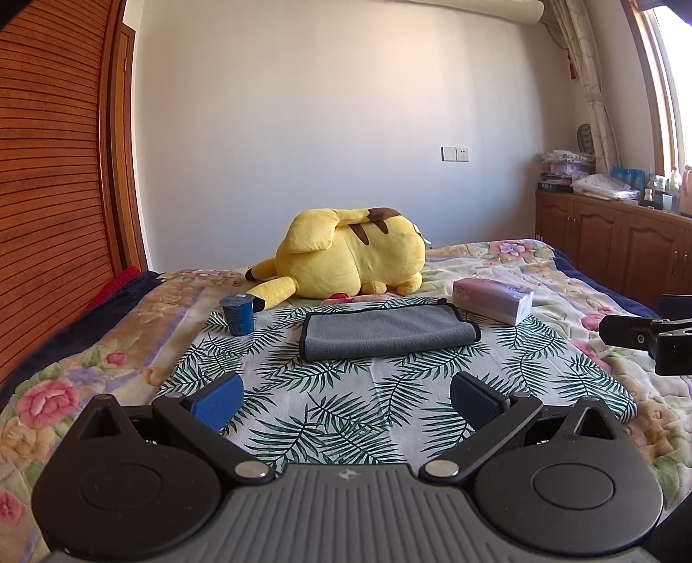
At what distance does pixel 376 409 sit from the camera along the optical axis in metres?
0.373

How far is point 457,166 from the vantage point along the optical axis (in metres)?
1.676

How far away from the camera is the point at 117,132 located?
128.4 centimetres

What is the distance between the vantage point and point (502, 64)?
1.439 meters

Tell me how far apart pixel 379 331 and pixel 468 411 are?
1.417 ft

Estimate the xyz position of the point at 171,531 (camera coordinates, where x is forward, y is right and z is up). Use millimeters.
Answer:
(38, -30, -39)

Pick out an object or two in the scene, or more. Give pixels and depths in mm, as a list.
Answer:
- palm-print sheet (346, 407): 378 mm
- tissue pack (493, 300): 573 mm
- blue cup (237, 315): 562 mm

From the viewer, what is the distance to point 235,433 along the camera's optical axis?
324 mm

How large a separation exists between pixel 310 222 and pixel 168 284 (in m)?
0.472

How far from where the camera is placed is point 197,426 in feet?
0.244

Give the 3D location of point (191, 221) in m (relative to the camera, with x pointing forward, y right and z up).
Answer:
(1.694, -0.931, 0.464)

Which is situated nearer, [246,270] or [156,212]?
[246,270]

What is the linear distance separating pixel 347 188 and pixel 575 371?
1.536 meters

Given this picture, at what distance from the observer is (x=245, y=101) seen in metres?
1.478

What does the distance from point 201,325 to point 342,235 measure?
397 mm

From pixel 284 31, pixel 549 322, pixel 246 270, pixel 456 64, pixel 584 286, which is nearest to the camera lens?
pixel 549 322

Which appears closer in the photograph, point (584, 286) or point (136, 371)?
point (136, 371)

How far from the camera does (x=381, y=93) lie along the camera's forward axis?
4.977 ft
